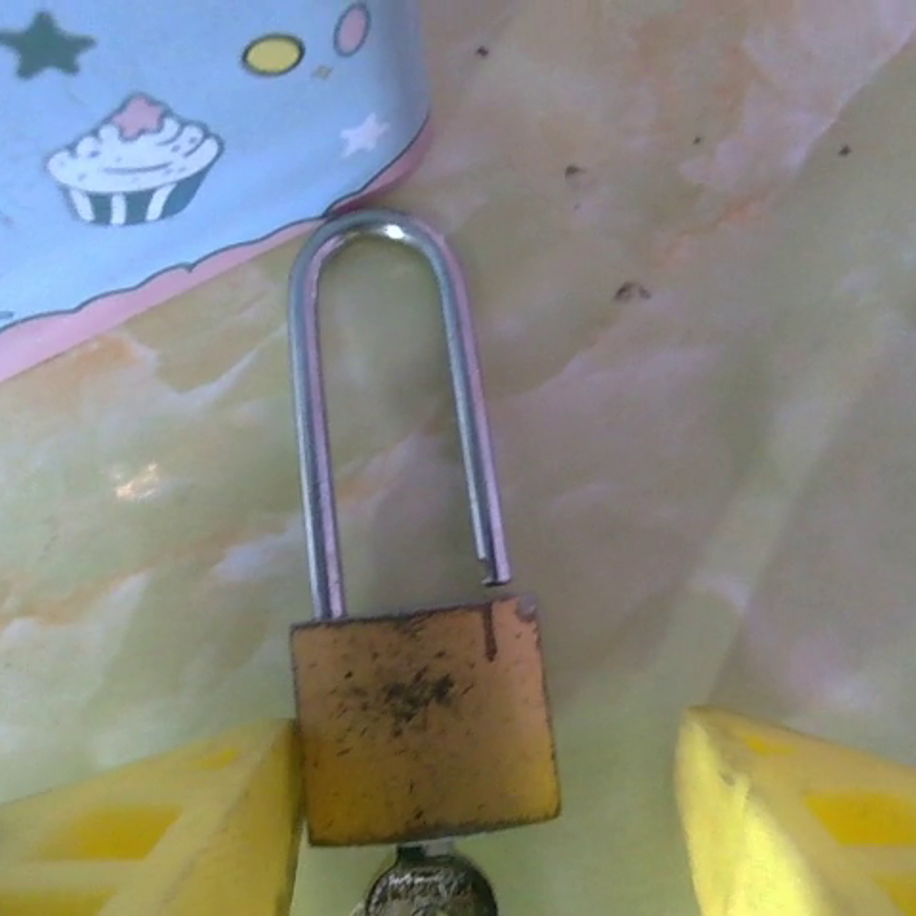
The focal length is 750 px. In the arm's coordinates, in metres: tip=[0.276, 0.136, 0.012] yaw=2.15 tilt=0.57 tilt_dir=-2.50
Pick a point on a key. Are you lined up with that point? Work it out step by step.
Key: at (430, 888)
Going straight down, the gripper lands at: (490, 750)
Offset right in the picture ≈ -0.008 m
Offset up in the picture ≈ -0.015 m
Picture right, in the arm's axes = (cos(yaw), sin(yaw)) = (cos(2.15), sin(2.15)) = (-0.547, 0.837)
Picture up, in the arm's axes = (-sin(yaw), cos(yaw)) = (-0.837, -0.547)
Move = offset right * picture right + offset up * picture up = -0.008 * (-0.547, 0.837) + (-0.015) * (-0.837, -0.547) = (0.017, 0.002) m
Goal = tip + move = (0.276, 0.136) + (0.017, 0.002) = (0.293, 0.138) m
Distance to move = sqrt(0.017^2 + 0.002^2) = 0.017 m
Lined up (within 0.02 m)? 0.017 < 0.02, so yes
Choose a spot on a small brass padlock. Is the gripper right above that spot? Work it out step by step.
Small brass padlock: at (420, 716)
Going straight down, the gripper lands at: (490, 750)
Offset right in the picture ≈ -0.008 m
Offset up in the picture ≈ 0.006 m
Picture right, in the arm's axes = (cos(yaw), sin(yaw)) = (cos(2.15), sin(2.15)) = (-0.547, 0.837)
Picture up, in the arm's axes = (-sin(yaw), cos(yaw)) = (-0.837, -0.547)
Move = offset right * picture right + offset up * picture up = -0.008 * (-0.547, 0.837) + 0.006 * (-0.837, -0.547) = (-0.001, -0.010) m
Goal = tip + move = (0.276, 0.136) + (-0.001, -0.010) = (0.275, 0.126) m
Distance to move = sqrt((-0.001)^2 + (-0.010)^2) = 0.010 m
Lined up (within 0.02 m)? 0.010 < 0.02, so yes
